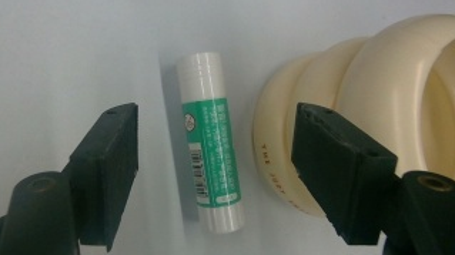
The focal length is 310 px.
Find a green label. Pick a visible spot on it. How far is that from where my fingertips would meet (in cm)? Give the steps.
Where the fingertips would meet: at (212, 125), depth ≈ 11.2 cm
Green label: at (210, 151), depth ≈ 16.2 cm
Ahead = object depth − fingertip depth = 16.2 − 11.2 = 5.0 cm
Right of the fingertips ≈ 0.3 cm
Down from the fingertips ≈ 1.6 cm
Total distance = √(ahead² + right² + down²) = √(5.0² + 0.3² + 1.6²) = 5.3 cm
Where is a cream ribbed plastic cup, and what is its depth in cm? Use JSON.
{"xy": [385, 114], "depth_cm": 11.2}
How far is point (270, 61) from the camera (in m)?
0.209
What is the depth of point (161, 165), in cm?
17.8
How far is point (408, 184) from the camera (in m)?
0.065
